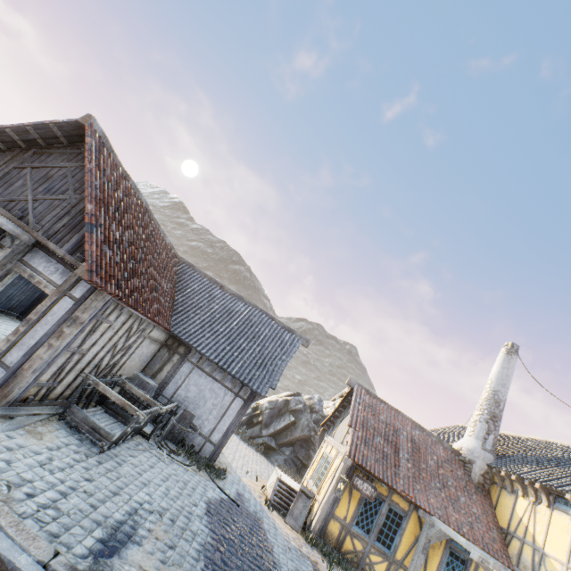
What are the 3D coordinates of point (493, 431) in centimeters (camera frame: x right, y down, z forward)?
(959, 672, 1315)

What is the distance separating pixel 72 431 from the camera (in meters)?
6.61

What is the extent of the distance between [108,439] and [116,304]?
316cm

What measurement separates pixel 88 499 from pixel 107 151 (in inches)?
310

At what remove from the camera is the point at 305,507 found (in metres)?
10.8

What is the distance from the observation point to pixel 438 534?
971 centimetres

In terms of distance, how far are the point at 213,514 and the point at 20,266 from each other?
24.8 ft

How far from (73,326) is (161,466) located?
4575 mm

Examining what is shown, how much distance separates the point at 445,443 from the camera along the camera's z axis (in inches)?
517

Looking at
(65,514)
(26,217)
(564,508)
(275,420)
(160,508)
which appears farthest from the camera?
(275,420)

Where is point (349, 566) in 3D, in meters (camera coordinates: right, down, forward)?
(2.09, 9.20, 9.34)

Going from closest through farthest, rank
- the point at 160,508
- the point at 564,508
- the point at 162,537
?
the point at 162,537 < the point at 160,508 < the point at 564,508

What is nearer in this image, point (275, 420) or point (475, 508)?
point (475, 508)

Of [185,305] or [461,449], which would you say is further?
[461,449]

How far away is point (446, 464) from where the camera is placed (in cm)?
1236

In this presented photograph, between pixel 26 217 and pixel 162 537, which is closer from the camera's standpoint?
pixel 162 537

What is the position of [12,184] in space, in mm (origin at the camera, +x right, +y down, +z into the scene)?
(-6604, -2454, 6918)

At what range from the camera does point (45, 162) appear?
23.6 feet

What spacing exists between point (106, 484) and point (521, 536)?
44.8 ft

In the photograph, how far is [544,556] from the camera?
9195mm

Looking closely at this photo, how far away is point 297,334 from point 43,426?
9350mm

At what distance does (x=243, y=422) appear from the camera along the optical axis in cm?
1991

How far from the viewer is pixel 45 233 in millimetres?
6570
